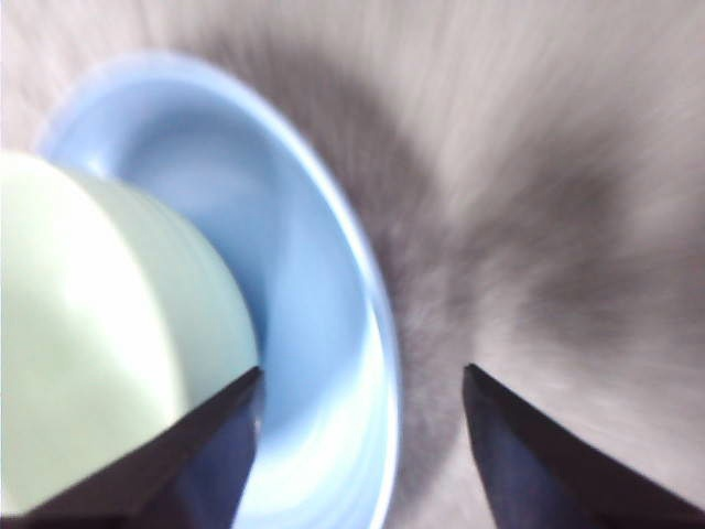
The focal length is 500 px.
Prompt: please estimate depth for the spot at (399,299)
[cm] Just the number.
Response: 15.1

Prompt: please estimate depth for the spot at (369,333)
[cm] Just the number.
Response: 15.0

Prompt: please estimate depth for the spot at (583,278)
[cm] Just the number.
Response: 12.4

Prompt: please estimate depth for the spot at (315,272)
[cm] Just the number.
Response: 15.6

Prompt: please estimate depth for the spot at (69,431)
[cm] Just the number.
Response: 19.4

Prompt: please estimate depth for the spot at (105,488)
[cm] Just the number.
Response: 7.2

